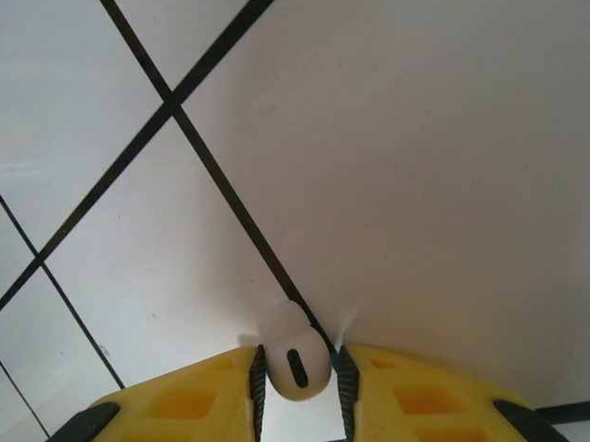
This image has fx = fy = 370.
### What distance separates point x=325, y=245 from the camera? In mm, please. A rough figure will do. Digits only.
84

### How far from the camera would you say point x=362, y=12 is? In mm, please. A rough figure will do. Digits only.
66

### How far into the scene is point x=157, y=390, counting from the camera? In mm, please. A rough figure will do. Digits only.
67

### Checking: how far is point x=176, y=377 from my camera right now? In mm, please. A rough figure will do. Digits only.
72

